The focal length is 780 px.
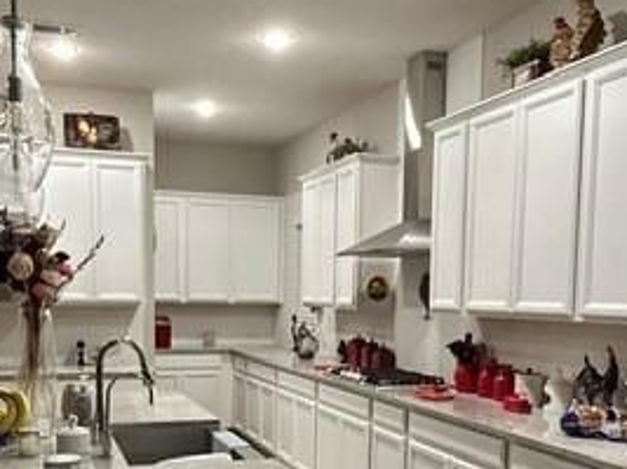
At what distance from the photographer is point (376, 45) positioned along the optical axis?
15.9 feet

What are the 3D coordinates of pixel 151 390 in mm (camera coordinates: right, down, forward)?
(-713, 689, 3331)

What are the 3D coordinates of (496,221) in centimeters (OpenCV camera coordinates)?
(87, -4, 380)

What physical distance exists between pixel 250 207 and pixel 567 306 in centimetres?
432

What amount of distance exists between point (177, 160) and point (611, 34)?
4.70 meters

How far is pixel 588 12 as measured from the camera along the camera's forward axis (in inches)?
138

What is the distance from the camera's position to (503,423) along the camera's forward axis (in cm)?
325

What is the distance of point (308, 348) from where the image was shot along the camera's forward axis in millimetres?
6309

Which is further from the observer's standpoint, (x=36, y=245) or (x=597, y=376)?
(x=597, y=376)

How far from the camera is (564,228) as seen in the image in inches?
132

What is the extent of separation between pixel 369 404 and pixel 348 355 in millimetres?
1161

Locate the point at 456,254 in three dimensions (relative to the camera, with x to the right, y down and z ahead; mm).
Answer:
(741, 121, 4118)

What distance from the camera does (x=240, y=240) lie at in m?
7.20

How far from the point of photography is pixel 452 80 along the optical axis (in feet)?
16.1

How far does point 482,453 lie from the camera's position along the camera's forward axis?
10.6 feet

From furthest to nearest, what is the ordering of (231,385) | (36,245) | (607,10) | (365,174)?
(231,385) > (365,174) > (607,10) > (36,245)

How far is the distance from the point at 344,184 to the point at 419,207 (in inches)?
33.0

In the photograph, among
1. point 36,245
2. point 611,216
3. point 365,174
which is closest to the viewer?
point 36,245

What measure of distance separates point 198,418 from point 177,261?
3.83 m

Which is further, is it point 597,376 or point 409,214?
point 409,214

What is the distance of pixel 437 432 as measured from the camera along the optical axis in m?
3.58

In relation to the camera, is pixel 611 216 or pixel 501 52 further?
pixel 501 52

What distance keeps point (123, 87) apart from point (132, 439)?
3288 mm
